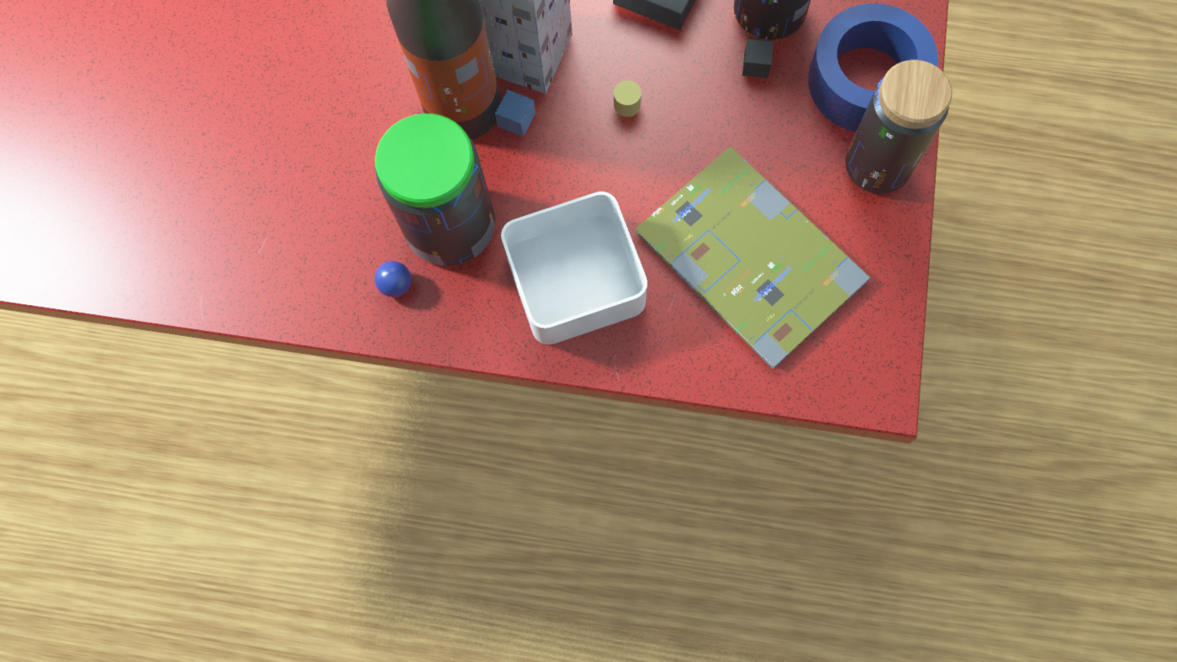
distance camera the ball at (393, 279)
Use a full sentence.
Measured from the camera, the ball at (393, 279) is 99.2 centimeters away.
From where this photo was taken, how far away is the jar at (898, 126)? Use a full sentence.
From the viewpoint of this photo, the jar at (898, 126) is 91.6 centimeters away.
Camera-to-cylinder at (627, 98) range? Tell me briefly.
The cylinder at (627, 98) sits 104.9 centimeters from the camera.
